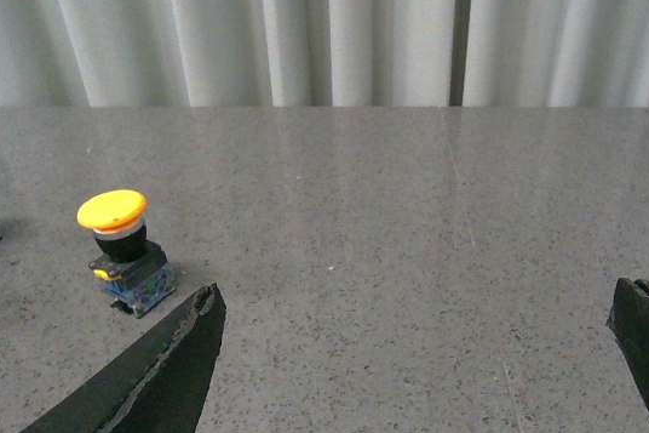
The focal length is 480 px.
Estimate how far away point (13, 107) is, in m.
0.65
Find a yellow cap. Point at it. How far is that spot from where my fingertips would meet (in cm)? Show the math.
Where the fingertips would meet: at (402, 297), depth ≈ 10.0 cm
Yellow cap: at (115, 210), depth ≈ 28.6 cm
Forward = object depth − fingertip depth = 28.6 − 10.0 = 18.6 cm
Right of the fingertips ≈ -15.7 cm
Down from the fingertips ≈ -1.0 cm
Total distance = √(forward² + right² + down²) = √(18.6² + (-15.7)² + (-1.0)²) = 24.4 cm
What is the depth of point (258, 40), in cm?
67.0
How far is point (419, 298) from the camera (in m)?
0.33
